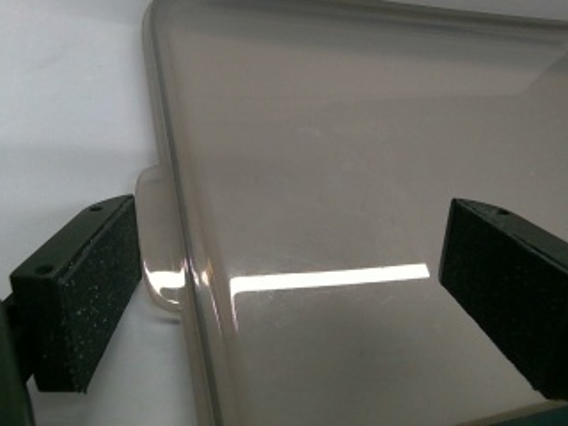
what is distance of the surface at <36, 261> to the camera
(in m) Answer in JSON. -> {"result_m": 0.059}
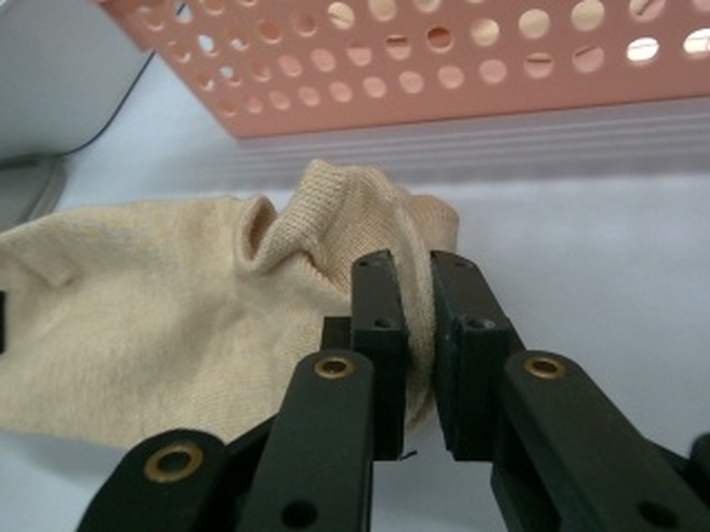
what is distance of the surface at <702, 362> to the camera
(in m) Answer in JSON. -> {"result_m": 0.114}
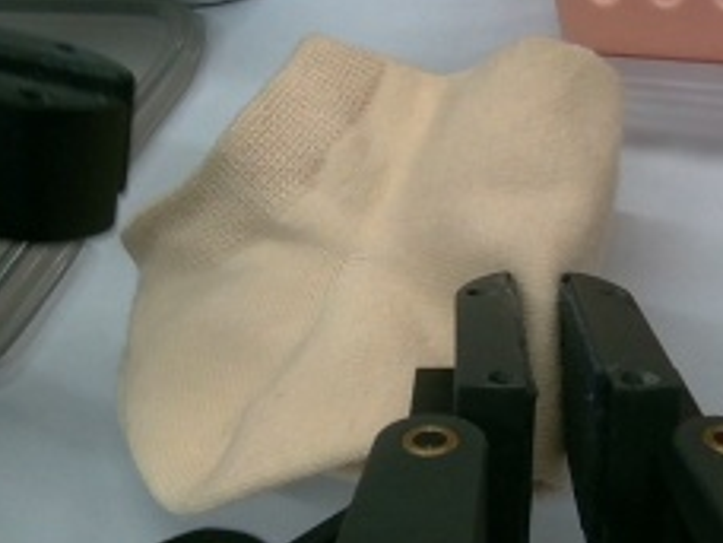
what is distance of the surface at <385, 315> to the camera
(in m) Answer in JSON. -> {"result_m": 0.106}
